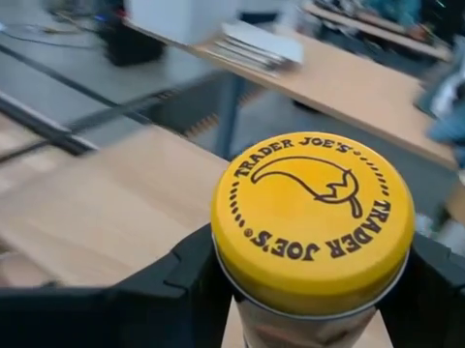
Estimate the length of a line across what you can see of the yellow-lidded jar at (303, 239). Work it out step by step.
Real span: about 4.5 cm
Opposite edges: (213, 239), (412, 239)
Span in the image = 412 - 213 = 199 px
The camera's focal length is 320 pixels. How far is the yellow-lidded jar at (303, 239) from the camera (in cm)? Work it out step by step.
Distance = focal length * real span / span in the image = 320 * 4.5 / 199 = 7.2 cm
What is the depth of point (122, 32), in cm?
249.0
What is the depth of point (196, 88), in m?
2.606
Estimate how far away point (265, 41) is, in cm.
115.1
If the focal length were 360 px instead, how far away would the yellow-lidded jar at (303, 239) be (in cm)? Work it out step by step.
Distance = focal length * real span / span in the image = 360 * 4.5 / 199 = 8.1 cm
